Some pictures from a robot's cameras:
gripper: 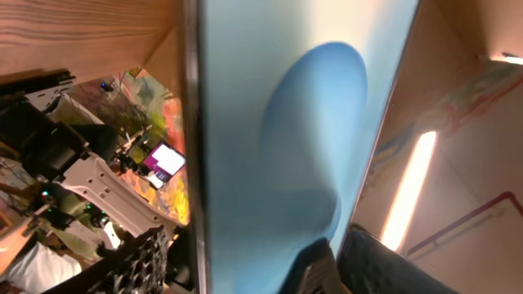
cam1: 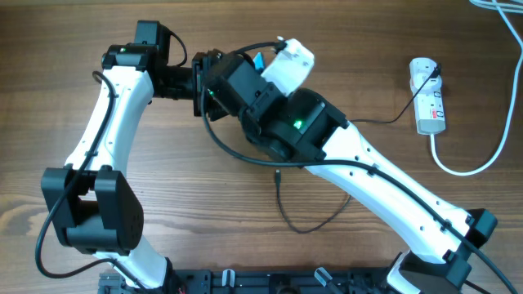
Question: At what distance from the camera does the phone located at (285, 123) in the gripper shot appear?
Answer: 7 cm

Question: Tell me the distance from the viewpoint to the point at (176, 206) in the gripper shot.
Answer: 284 cm

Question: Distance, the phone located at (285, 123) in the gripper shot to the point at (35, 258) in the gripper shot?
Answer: 222 cm

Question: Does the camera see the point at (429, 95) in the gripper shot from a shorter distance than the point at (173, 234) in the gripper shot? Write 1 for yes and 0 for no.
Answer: 0

